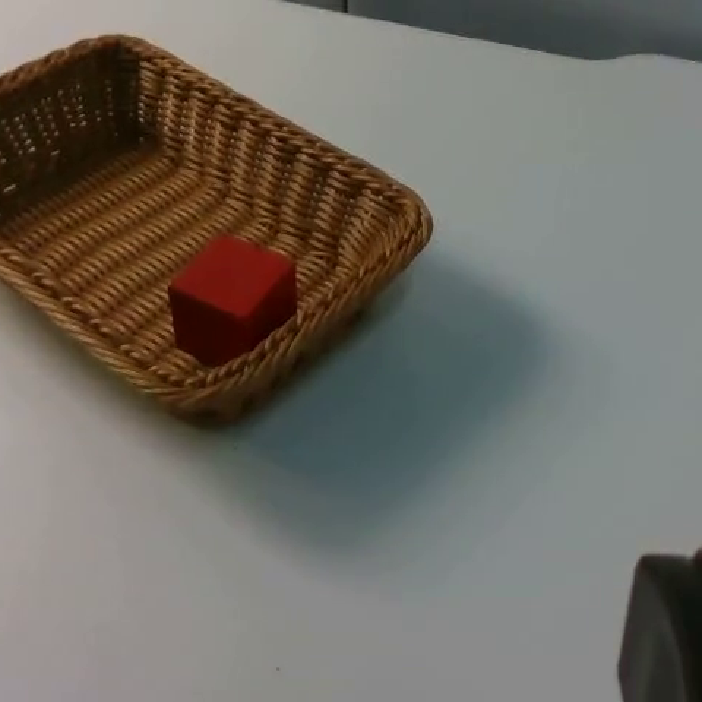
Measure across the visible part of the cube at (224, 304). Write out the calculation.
Physical span ≈ 7.6 cm
Edges: (180, 349), (276, 254)
Span in the image = √((276 - 180)² + (349 - 254)²) = 135 px
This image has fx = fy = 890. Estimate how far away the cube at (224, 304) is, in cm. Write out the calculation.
Depth = focal length · physical span / span in the image = 890 · 7.6 / 135 = 50.1 cm
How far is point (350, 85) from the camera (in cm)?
70.1
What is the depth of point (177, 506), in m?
0.445
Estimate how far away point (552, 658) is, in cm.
39.7
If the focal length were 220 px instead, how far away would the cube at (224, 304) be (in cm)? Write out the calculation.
Depth = focal length · physical span / span in the image = 220 · 7.6 / 135 = 12.4 cm
